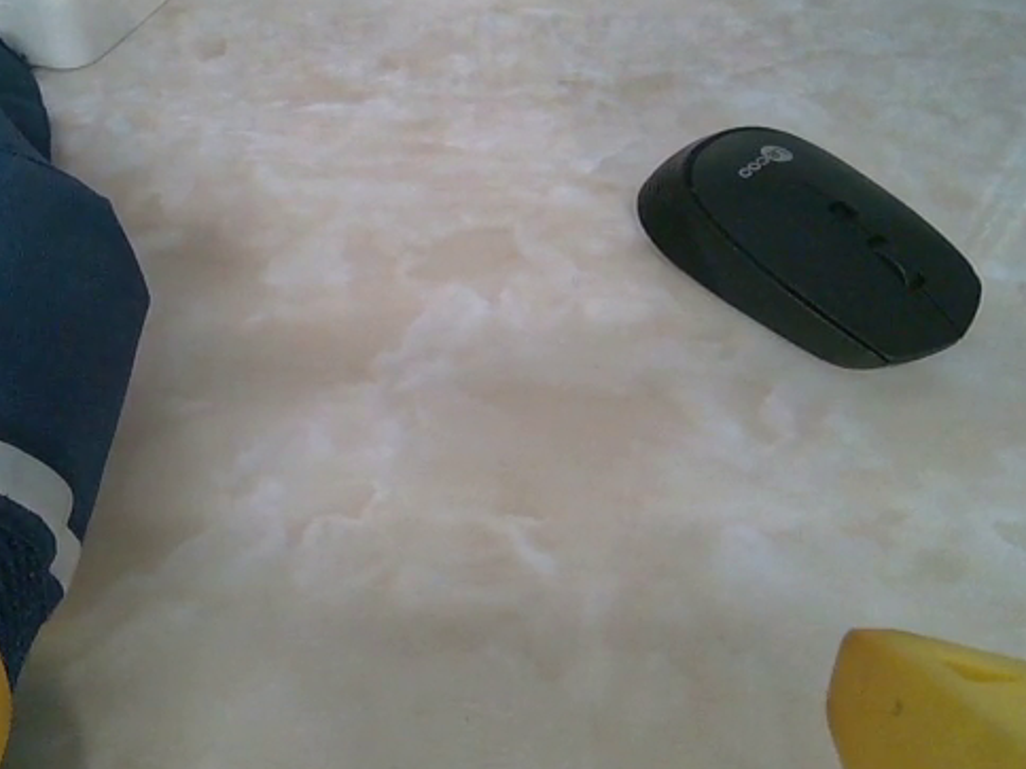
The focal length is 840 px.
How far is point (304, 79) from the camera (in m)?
0.343
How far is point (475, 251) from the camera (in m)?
0.264
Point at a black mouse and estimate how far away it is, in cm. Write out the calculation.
Pixel: (785, 229)
Endpoints: (673, 157), (953, 343)
Size in pixels = √((953 − 673)² + (343 − 157)²) = 336 px
True size ≈ 9.3 cm
Depth = focal length × true size / size in pixels = 840 × 9.3 / 336 = 23.3 cm
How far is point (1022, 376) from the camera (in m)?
0.221
